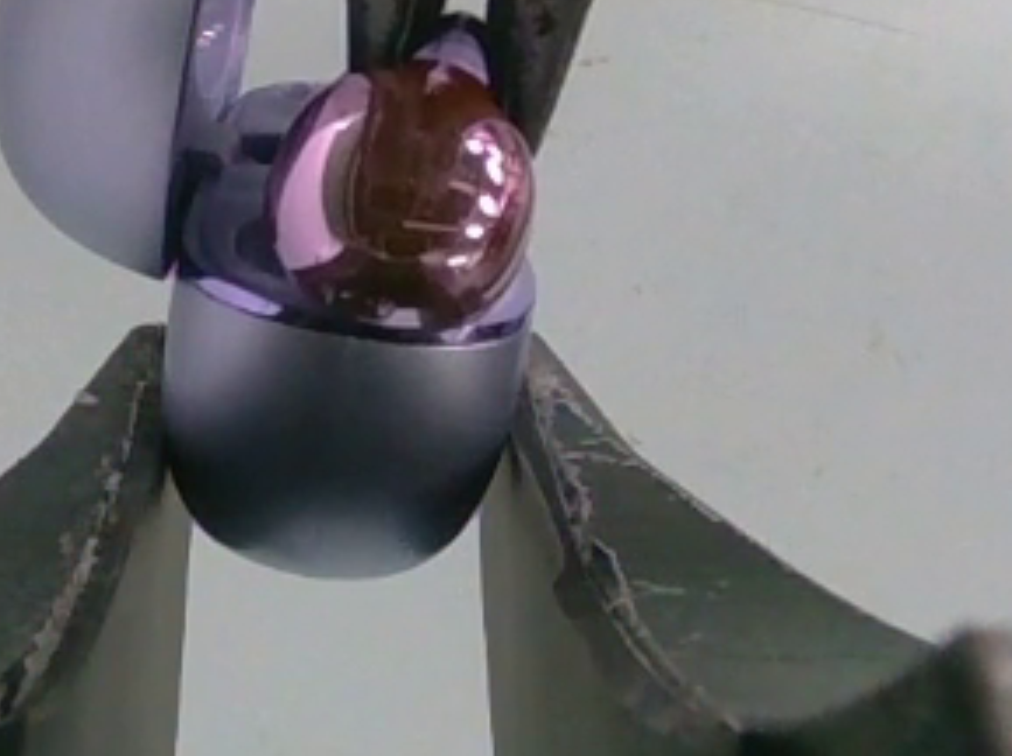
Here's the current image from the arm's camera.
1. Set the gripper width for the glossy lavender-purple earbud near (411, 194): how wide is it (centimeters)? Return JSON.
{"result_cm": 1.9}
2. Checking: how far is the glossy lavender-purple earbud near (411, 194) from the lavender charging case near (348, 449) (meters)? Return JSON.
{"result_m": 0.020}
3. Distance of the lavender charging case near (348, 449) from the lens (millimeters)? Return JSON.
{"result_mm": 111}
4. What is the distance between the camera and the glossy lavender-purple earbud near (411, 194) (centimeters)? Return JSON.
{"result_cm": 10.5}
